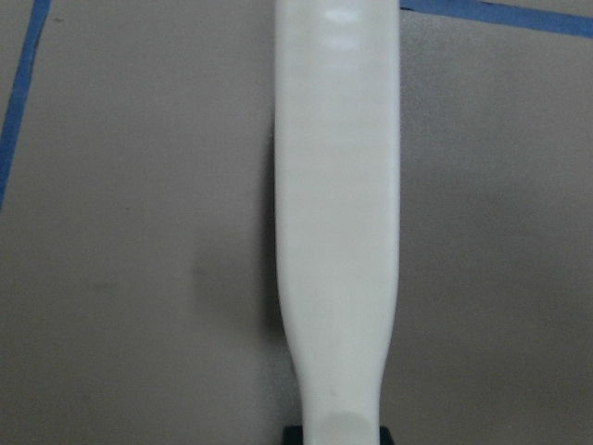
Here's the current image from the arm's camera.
<question>Report the depth value at the spot at pixel x=312, y=208. [metres]</question>
<answer>0.111 m.</answer>
<question>Report the depth value at the spot at pixel x=194, y=158. [metres]</question>
<answer>0.221 m.</answer>
<question>Report the depth value at the spot at pixel x=377, y=289. [metres]</question>
<answer>0.113 m.</answer>
<question>Report the depth value at the spot at pixel x=336, y=48. [metres]</question>
<answer>0.108 m.</answer>
<question>Report the depth value at the spot at pixel x=354, y=28. [metres]</question>
<answer>0.107 m.</answer>
<question>Report the depth value at the spot at pixel x=81, y=275. [metres]</question>
<answer>0.222 m.</answer>
